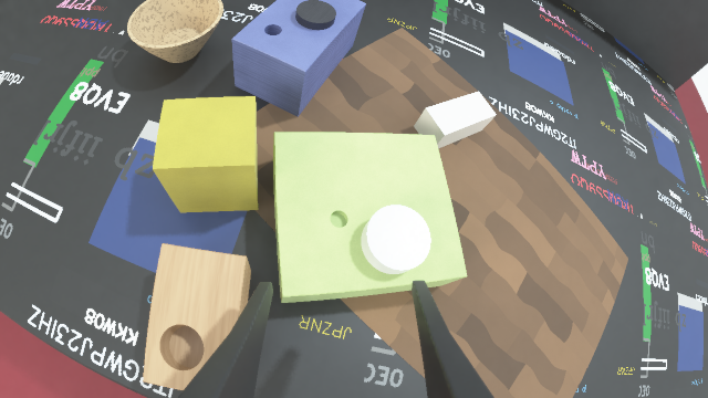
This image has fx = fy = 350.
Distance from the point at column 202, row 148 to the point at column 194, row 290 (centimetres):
7.3
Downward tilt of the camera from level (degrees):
64
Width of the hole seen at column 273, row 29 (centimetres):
1.3
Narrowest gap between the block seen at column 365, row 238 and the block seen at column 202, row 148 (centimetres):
1.1
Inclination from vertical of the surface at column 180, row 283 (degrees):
90
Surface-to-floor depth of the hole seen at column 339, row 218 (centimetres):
0.5
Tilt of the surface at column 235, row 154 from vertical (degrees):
90
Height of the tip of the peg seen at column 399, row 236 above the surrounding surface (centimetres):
1.3
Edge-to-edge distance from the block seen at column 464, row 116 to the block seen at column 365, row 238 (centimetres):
1.7
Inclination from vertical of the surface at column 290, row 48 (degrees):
90
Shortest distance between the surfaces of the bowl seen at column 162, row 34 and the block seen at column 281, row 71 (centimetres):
3.0
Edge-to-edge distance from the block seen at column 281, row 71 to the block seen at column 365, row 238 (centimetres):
3.8
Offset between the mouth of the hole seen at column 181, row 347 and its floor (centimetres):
1.8
